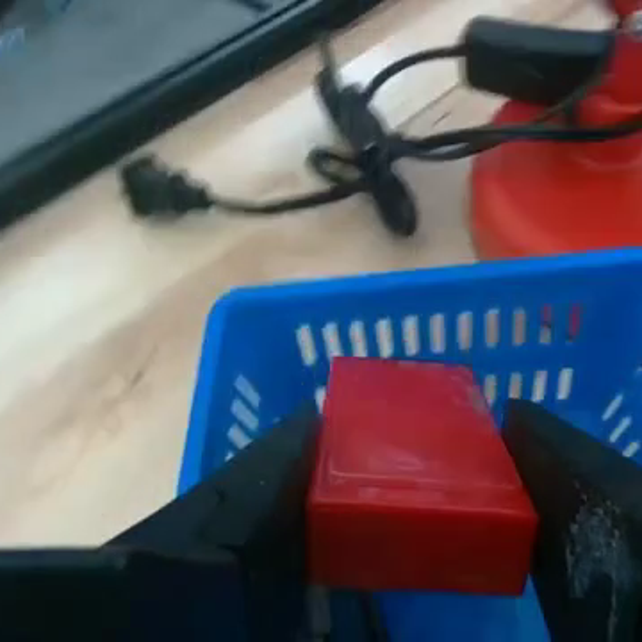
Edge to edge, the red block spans 3 cm.
